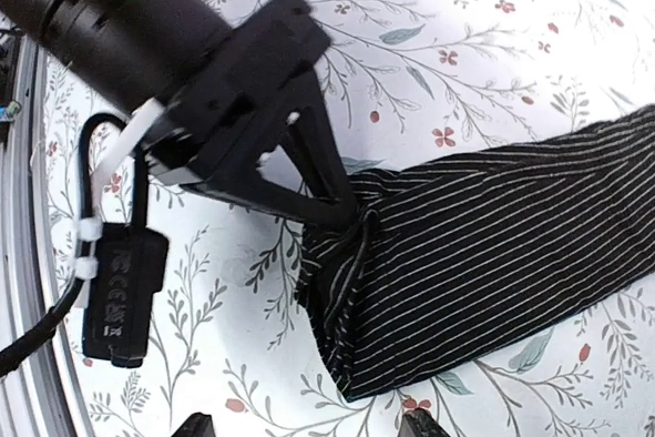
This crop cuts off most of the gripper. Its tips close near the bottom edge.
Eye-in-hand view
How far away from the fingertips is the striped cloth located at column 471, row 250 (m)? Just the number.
0.12

